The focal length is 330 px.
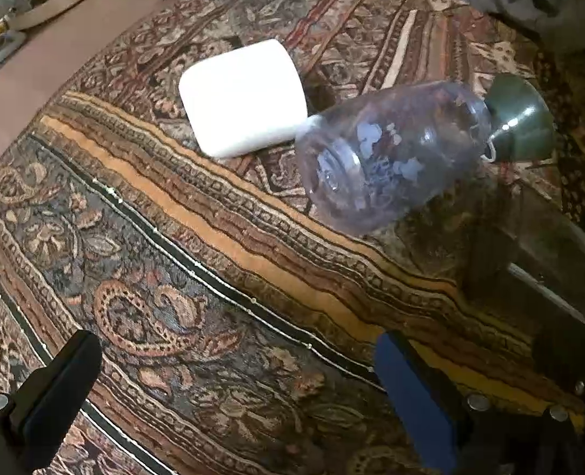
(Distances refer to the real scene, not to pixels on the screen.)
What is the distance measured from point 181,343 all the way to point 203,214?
0.259ft

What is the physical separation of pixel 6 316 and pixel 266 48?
243 mm

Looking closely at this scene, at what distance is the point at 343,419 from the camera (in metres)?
0.152

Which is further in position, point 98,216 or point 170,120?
point 170,120

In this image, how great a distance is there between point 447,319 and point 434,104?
4.81 inches

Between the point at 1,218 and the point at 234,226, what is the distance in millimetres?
192

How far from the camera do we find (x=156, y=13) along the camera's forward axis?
1.023ft

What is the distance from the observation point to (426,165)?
0.163m

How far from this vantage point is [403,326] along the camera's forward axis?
17.3 centimetres

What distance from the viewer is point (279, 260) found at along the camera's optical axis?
18.7 centimetres

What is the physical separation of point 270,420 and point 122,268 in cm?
12.2

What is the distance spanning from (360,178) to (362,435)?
12.9 cm

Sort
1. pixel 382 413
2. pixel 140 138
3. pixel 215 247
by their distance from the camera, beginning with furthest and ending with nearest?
pixel 140 138 → pixel 215 247 → pixel 382 413

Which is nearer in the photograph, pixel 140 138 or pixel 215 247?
pixel 215 247

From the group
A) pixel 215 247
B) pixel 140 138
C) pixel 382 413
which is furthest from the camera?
pixel 140 138

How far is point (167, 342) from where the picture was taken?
163 mm

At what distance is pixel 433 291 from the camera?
0.182 m

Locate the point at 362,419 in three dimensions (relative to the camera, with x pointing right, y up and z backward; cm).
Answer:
(4.0, -9.4, -15.3)

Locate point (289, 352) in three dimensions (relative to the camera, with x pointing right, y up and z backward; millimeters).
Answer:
(0, -59, -166)

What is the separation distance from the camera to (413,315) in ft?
0.577

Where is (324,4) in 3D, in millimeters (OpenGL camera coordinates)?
(50, 276, -324)

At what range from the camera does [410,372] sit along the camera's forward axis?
8.7 centimetres
